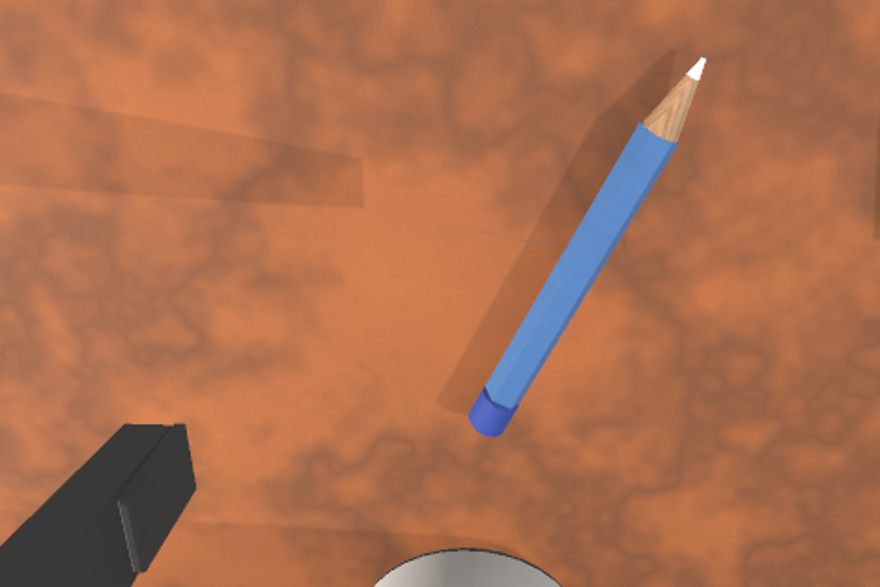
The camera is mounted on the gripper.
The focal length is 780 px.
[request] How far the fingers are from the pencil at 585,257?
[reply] 73 mm.
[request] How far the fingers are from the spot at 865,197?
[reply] 110 mm.
